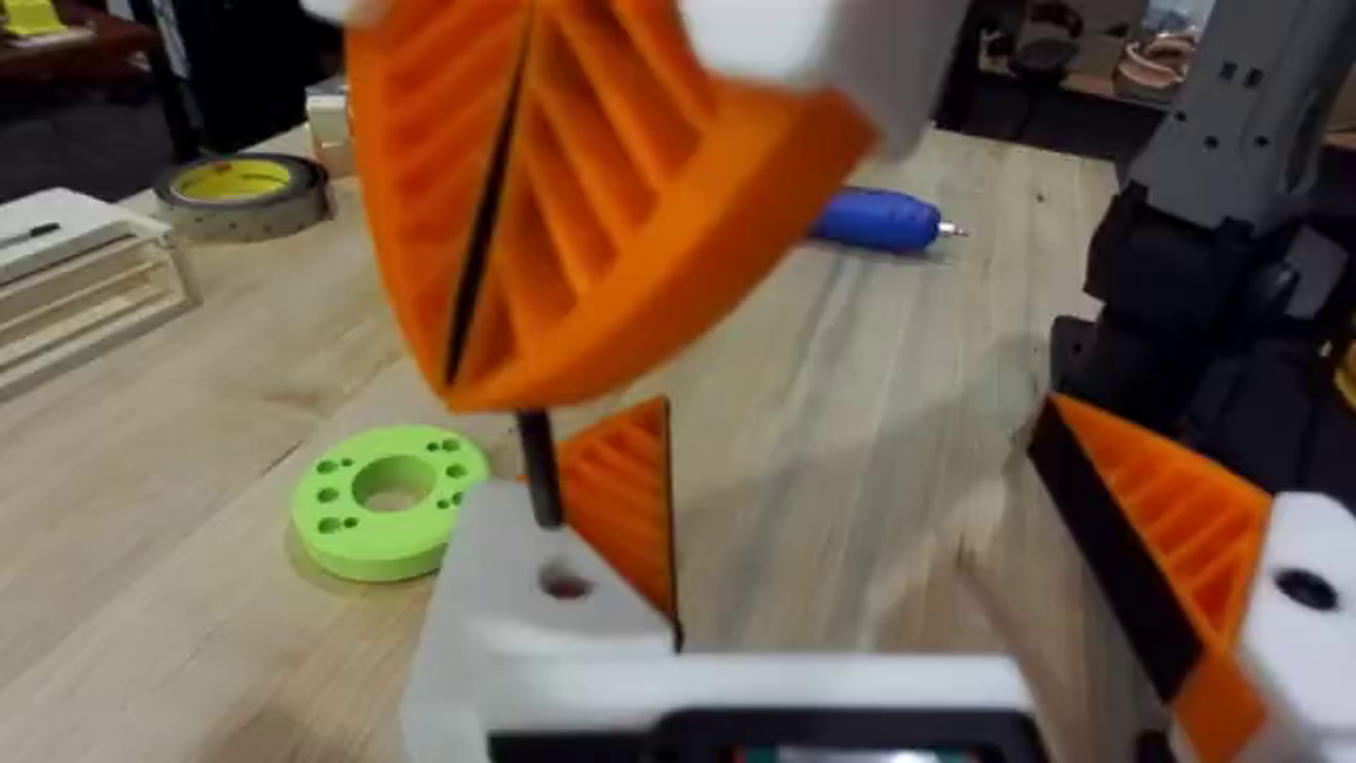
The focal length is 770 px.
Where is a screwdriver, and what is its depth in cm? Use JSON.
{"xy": [873, 219], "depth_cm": 60.7}
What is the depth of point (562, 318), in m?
0.112
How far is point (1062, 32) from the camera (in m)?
1.591
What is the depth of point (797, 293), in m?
0.569
